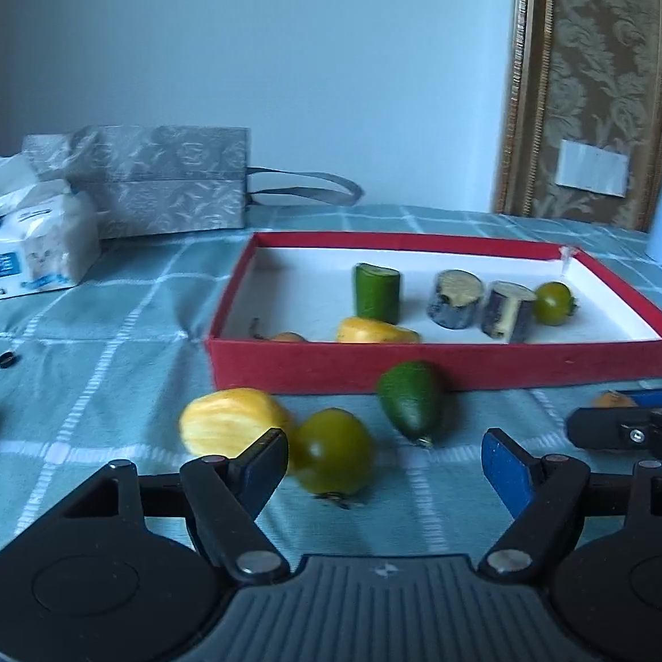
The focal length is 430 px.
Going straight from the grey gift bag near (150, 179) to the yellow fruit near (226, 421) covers 37.6 cm.
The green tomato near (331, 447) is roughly 3.4 cm across.
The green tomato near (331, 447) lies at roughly 15.8 cm from the camera.
